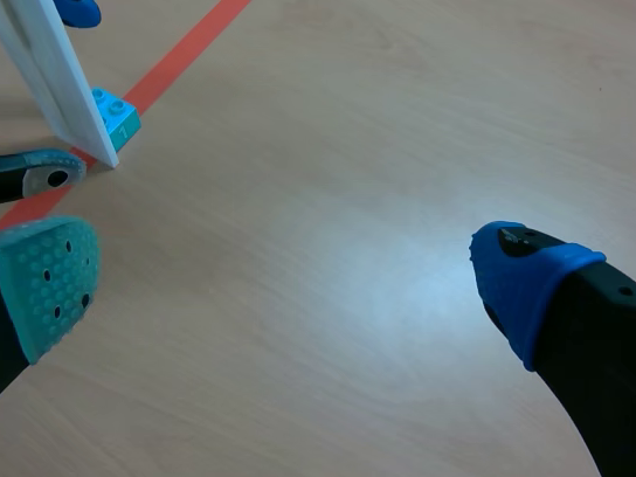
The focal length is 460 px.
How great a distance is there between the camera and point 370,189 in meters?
0.324

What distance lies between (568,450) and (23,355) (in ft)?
0.967

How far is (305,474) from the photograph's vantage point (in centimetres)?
25.2

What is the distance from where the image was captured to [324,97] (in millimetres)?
351

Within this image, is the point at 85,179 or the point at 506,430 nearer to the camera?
the point at 506,430

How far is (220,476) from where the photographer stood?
247mm

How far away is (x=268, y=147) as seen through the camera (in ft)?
1.076

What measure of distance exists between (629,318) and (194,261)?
0.255m

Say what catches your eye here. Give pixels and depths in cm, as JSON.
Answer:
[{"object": "card", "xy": [35, 42], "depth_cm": 21.5}, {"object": "small cyan block", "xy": [117, 119], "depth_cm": 30.0}]

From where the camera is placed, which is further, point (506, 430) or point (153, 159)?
point (153, 159)

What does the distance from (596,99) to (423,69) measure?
0.156m

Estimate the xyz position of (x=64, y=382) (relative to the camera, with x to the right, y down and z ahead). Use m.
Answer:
(-0.140, 0.080, 0.256)

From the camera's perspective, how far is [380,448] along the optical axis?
0.855 ft

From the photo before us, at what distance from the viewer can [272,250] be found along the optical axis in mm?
299

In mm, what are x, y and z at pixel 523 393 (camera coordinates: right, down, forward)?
(127, 96, 281)

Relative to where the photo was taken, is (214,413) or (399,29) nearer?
(214,413)

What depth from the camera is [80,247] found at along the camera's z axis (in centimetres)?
10.0

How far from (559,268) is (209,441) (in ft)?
0.740
